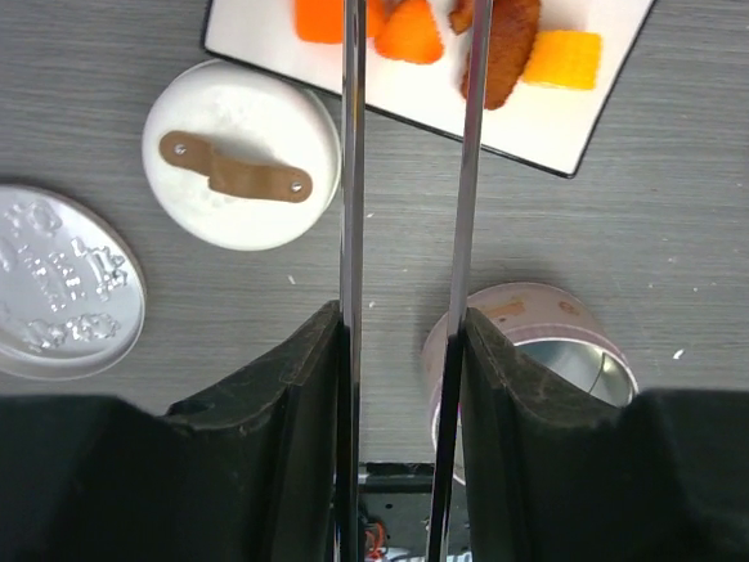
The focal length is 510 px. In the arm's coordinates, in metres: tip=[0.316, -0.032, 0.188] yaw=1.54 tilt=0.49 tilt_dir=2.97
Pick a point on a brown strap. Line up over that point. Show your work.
Brown strap: at (232, 176)
Spot straight below the gripper: (380, 174)
Offset right in the image ≈ -0.078 m
Offset up in the image ≈ 0.010 m
Image right, in the arm's axes = (cos(yaw), sin(yaw)) = (cos(1.54), sin(1.54)) = (0.031, 1.000)
Image up, in the arm's axes = (-sin(yaw), cos(yaw)) = (-1.000, 0.031)
Move = offset right × image right + offset up × image up = -0.078 × (0.031, 1.000) + 0.010 × (-1.000, 0.031) = (-0.012, -0.078) m
Goal = tip + move = (0.316, -0.032) + (-0.012, -0.078) = (0.304, -0.110) m
Distance to move = √((-0.012)² + (-0.078)²) = 0.079 m
Already lined up (within 0.02 m)? 0.079 ≥ 0.02, so no
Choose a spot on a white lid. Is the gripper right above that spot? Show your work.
White lid: at (260, 118)
Spot straight below the gripper: (380, 174)
Offset right in the image ≈ -0.064 m
Offset up in the image ≈ 0.037 m
Image right, in the arm's axes = (cos(yaw), sin(yaw)) = (cos(1.54), sin(1.54)) = (0.031, 1.000)
Image up, in the arm's axes = (-sin(yaw), cos(yaw)) = (-1.000, 0.031)
Move = offset right × image right + offset up × image up = -0.064 × (0.031, 1.000) + 0.037 × (-1.000, 0.031) = (-0.039, -0.063) m
Goal = tip + move = (0.316, -0.032) + (-0.039, -0.063) = (0.277, -0.095) m
Distance to move = √((-0.039)² + (-0.063)²) = 0.074 m
Lined up (within 0.02 m)? 0.074 ≥ 0.02, so no
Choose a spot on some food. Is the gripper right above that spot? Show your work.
Food: at (515, 16)
Spot straight below the gripper: (380, 174)
Offset right in the image ≈ 0.067 m
Offset up in the image ≈ 0.088 m
Image right, in the arm's axes = (cos(yaw), sin(yaw)) = (cos(1.54), sin(1.54)) = (0.031, 1.000)
Image up, in the arm's axes = (-sin(yaw), cos(yaw)) = (-1.000, 0.031)
Move = offset right × image right + offset up × image up = 0.067 × (0.031, 1.000) + 0.088 × (-1.000, 0.031) = (-0.086, 0.070) m
Goal = tip + move = (0.316, -0.032) + (-0.086, 0.070) = (0.230, 0.038) m
Distance to move = √((-0.086)² + 0.070²) = 0.111 m
Lined up (within 0.02 m)? 0.111 ≥ 0.02, so no
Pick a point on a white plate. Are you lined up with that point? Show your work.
White plate: at (543, 125)
Spot straight below the gripper: (380, 174)
Offset right in the image ≈ 0.090 m
Offset up in the image ≈ 0.034 m
Image right, in the arm's axes = (cos(yaw), sin(yaw)) = (cos(1.54), sin(1.54)) = (0.031, 1.000)
Image up, in the arm's axes = (-sin(yaw), cos(yaw)) = (-1.000, 0.031)
Move = offset right × image right + offset up × image up = 0.090 × (0.031, 1.000) + 0.034 × (-1.000, 0.031) = (-0.031, 0.091) m
Goal = tip + move = (0.316, -0.032) + (-0.031, 0.091) = (0.285, 0.059) m
Distance to move = √((-0.031)² + 0.091²) = 0.096 m
Lined up (within 0.02 m)? 0.096 ≥ 0.02, so no
